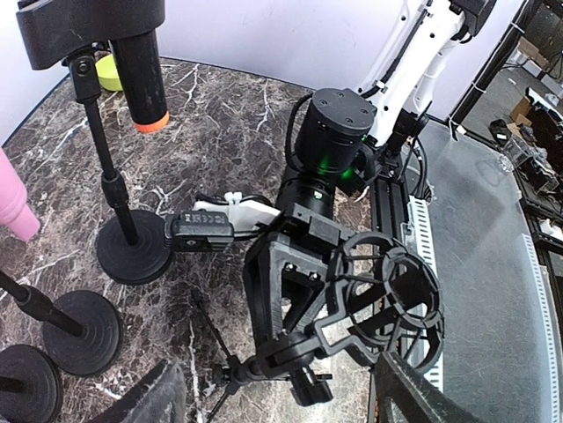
[request] Find the distance between the surface at (x=488, y=100) and the camera.
(1) 303.1 centimetres (2) 425.2 centimetres
[reply] 1
[request] Determine the distance from the surface at (x=353, y=131) to the surface at (x=127, y=17).
(1) 9.2 centimetres (2) 18.1 centimetres
[reply] 2
[request] Need to know the nearer one: the surface at (x=211, y=364) or the surface at (x=516, y=92).
(1) the surface at (x=516, y=92) (2) the surface at (x=211, y=364)
[reply] 2
